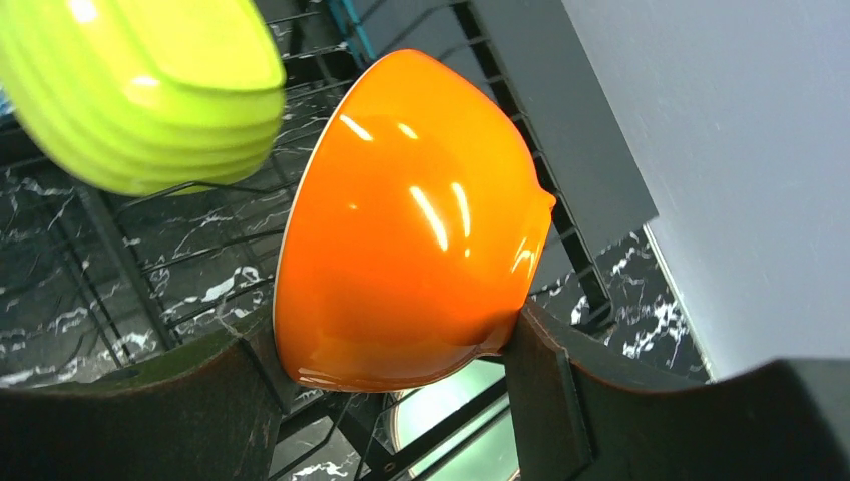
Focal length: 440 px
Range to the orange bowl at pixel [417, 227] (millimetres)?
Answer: 102 millimetres
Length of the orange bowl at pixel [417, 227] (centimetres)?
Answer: 9.1 centimetres
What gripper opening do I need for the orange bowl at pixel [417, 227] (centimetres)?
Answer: 6.5 centimetres
